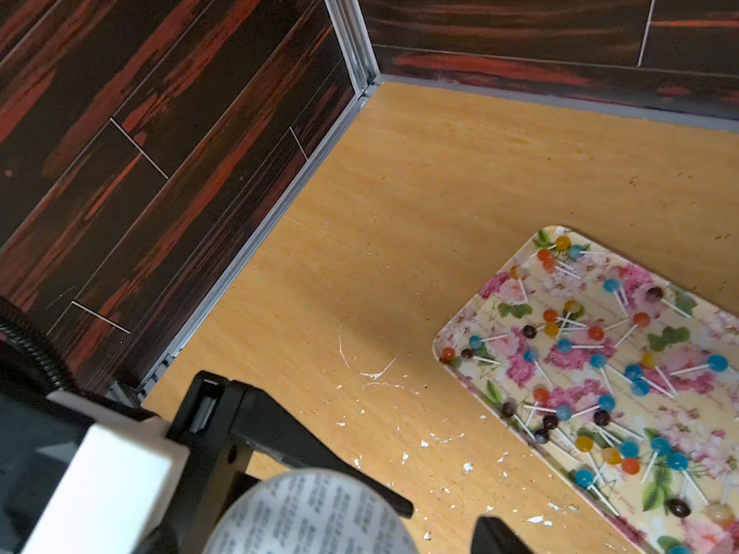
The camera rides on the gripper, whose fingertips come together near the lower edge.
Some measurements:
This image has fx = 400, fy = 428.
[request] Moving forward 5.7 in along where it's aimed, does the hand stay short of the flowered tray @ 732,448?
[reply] Yes.
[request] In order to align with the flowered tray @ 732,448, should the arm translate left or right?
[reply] Right, I think.
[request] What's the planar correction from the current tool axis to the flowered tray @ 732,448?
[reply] It's 14.0 in right and 6.3 in down in the gripper's frame.
